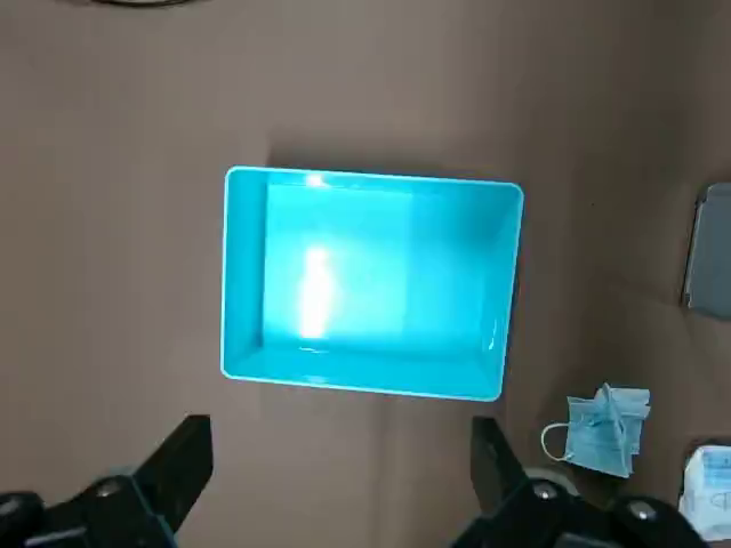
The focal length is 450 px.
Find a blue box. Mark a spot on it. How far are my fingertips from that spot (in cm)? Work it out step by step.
Where the fingertips would meet: pixel (344, 424), depth ~ 15.6 cm
Blue box: pixel (367, 379), depth ~ 52.5 cm
Ahead = object depth - fingertip depth = 52.5 - 15.6 = 36.9 cm
Right of the fingertips ~ 0.8 cm
Down from the fingertips ~ 6.7 cm
Straight-line distance = sqrt(ahead**2 + right**2 + down**2) = sqrt(36.9**2 + 0.8**2 + 6.7**2) = 37.5 cm
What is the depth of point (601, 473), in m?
0.605
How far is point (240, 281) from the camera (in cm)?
54.2
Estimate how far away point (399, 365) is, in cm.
57.4
